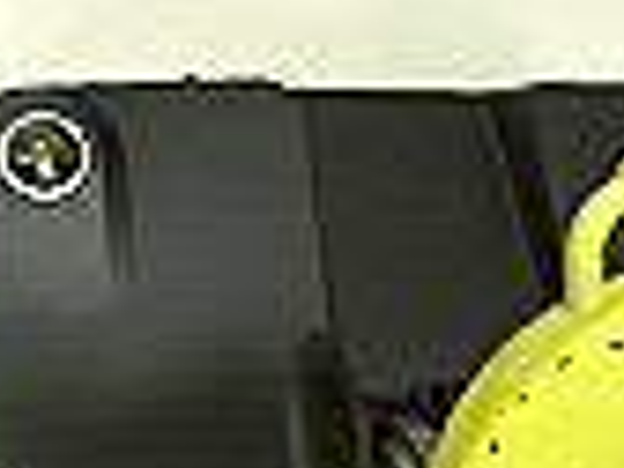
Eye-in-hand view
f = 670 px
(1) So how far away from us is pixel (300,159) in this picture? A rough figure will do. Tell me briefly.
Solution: It's roughly 0.47m from the lens.
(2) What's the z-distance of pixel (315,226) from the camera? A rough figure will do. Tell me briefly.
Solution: It's 0.46m away.
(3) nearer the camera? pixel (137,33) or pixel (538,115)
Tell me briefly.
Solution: Pixel (538,115), I think.
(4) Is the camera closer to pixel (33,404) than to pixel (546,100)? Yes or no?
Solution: Yes
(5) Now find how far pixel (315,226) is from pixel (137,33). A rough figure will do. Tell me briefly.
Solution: Somewhere around 0.41m.
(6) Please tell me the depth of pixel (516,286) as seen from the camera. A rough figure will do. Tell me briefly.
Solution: The camera is 0.53m from pixel (516,286).
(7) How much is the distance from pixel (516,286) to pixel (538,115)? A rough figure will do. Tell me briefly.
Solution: About 0.14m apart.
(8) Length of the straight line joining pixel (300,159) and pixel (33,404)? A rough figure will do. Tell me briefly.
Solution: About 0.23m, straight-line.
